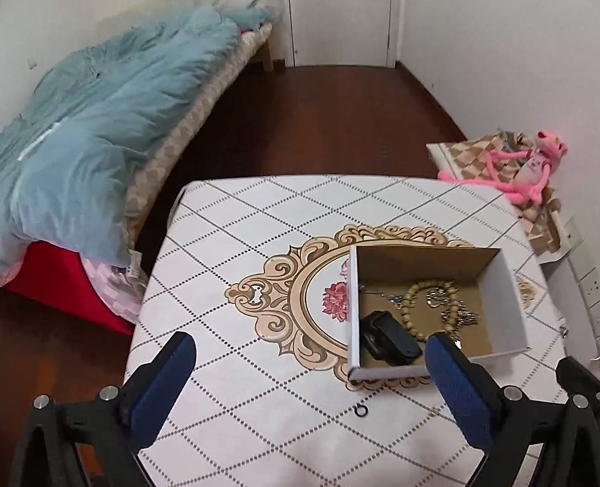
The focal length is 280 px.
Input: Who's farther from the camera here, point (241, 477) or point (395, 90)?
Output: point (395, 90)
Input: Compared with the patterned table at (261, 444), is the pink plush toy at (531, 171) closer to the camera?
Output: no
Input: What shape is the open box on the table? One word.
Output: Rectangular
Input: At what distance from the camera does the white cardboard box at (510, 294) appear (millimetres)? Number only.
Output: 234
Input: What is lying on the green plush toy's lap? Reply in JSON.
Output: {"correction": "The plush toy is pink, not green, and nothing can be seen lying on its lap."}
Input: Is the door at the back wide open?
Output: No, it looks closed.
